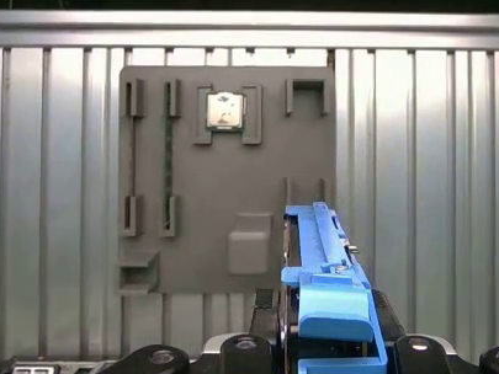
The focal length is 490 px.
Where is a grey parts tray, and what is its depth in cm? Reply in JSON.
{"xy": [226, 145], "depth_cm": 46.7}
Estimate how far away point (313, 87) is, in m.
0.467
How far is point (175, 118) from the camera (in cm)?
46.5
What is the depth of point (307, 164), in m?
0.473
